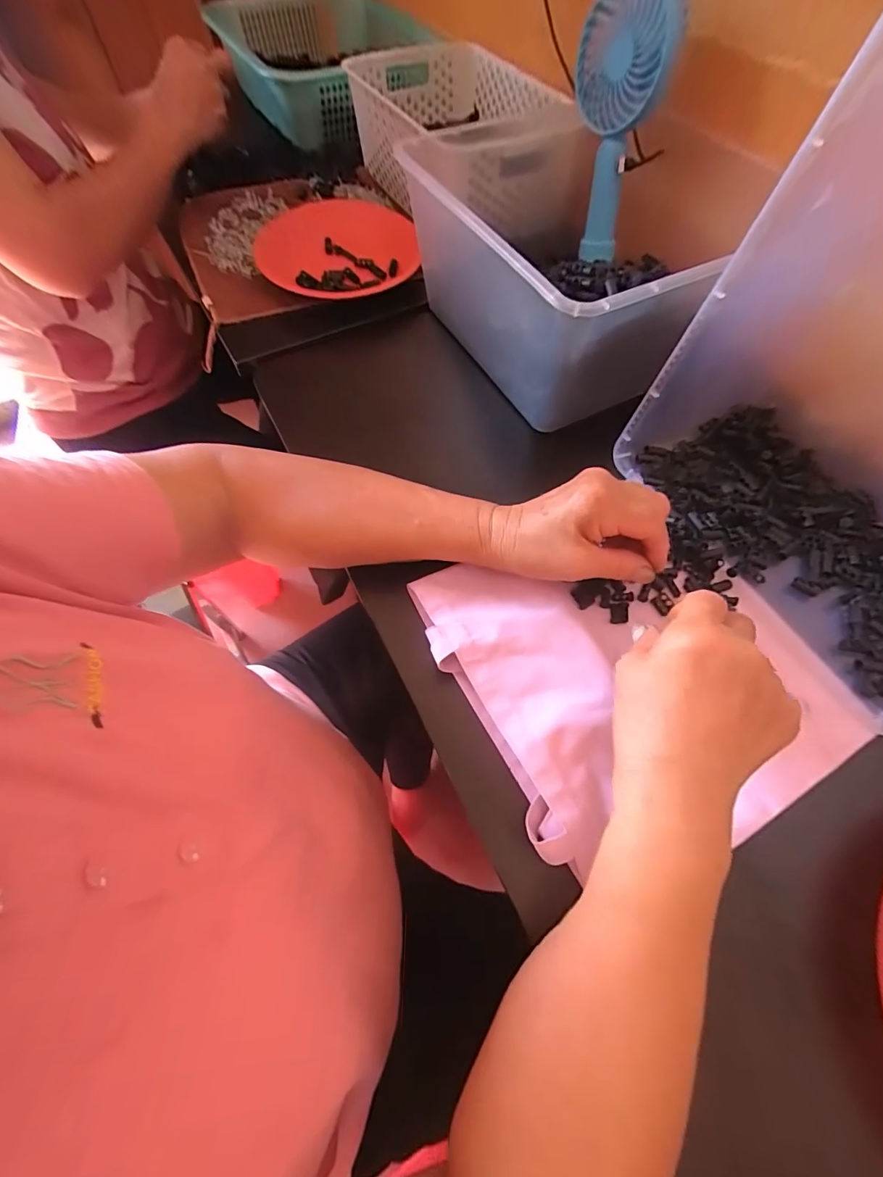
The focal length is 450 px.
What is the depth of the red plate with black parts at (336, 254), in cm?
55.0
